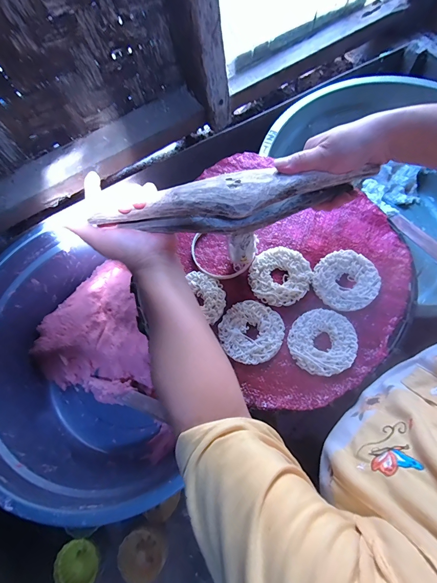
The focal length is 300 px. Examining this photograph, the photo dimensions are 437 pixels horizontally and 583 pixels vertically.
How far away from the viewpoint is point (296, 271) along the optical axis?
40.1 cm

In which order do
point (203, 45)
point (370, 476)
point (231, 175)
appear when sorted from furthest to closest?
point (203, 45) > point (231, 175) > point (370, 476)

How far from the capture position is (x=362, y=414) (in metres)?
0.296

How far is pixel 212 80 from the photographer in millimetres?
491

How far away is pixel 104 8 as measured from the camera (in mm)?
442

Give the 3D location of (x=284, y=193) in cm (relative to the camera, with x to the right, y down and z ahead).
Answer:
(6.9, -10.3, 31.9)

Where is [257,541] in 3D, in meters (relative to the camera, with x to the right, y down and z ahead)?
(0.022, 0.142, 0.174)

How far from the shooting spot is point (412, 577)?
137 millimetres

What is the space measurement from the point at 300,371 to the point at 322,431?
20.1 cm

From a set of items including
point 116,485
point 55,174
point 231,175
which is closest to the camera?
point 231,175

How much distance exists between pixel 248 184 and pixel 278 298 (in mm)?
147

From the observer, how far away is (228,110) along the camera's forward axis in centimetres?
55.8

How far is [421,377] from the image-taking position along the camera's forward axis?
0.297 metres

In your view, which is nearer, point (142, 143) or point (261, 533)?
point (261, 533)

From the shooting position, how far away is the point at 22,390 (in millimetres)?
493

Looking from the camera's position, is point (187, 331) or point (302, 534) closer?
point (302, 534)

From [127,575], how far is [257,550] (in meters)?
0.373

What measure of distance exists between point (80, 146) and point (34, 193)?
0.117 metres

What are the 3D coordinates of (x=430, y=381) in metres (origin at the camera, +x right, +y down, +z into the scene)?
(0.200, 0.085, 0.288)

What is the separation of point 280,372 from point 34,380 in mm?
424

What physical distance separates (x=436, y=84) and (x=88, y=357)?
2.449 feet

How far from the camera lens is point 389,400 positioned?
0.933 ft

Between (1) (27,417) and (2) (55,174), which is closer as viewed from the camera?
(1) (27,417)
